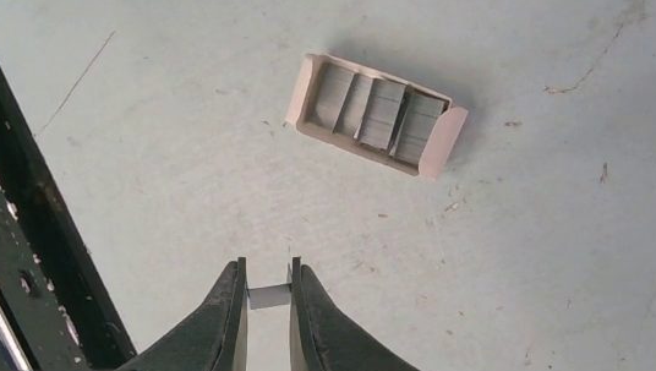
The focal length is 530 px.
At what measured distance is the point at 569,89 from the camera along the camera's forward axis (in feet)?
0.669

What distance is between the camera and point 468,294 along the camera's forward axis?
0.752ft

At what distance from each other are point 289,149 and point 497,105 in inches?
3.41

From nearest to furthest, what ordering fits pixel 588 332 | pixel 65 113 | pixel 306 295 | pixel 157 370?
1. pixel 157 370
2. pixel 306 295
3. pixel 588 332
4. pixel 65 113

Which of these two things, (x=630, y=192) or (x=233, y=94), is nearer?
(x=630, y=192)

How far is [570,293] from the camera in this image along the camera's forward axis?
219 mm

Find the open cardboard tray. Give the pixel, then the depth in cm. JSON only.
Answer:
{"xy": [378, 116], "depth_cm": 21.5}

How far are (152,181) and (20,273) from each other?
113 mm

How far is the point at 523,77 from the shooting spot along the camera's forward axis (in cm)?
20.7

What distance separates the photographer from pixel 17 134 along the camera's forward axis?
276mm

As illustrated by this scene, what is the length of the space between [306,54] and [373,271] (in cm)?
9.8

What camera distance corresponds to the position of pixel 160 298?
270 millimetres

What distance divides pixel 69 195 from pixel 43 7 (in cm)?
9.5

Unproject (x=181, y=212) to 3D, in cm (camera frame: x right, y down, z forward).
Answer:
(-7.3, 1.3, 25.6)

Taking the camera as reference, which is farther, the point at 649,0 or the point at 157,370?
the point at 649,0

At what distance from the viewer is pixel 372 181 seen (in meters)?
0.229

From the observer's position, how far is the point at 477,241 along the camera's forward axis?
0.734 ft

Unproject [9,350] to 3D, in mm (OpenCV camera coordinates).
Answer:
(-198, 103, 304)
